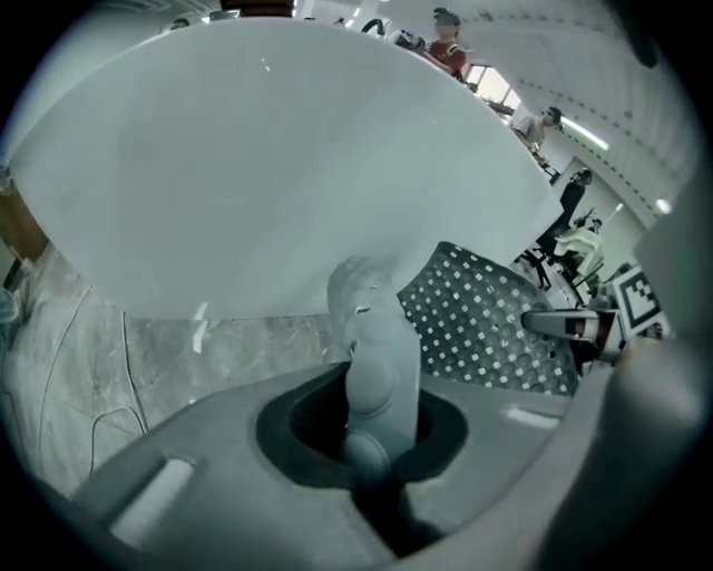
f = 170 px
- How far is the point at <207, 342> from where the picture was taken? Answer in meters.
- approximately 0.343 meters
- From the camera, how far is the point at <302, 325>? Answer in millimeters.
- approximately 448 millimeters
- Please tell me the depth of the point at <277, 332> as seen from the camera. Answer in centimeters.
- approximately 41.9 centimeters
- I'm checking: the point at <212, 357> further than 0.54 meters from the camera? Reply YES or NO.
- NO
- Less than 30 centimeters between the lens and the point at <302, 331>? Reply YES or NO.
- NO
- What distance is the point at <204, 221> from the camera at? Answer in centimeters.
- approximately 16.5 centimeters
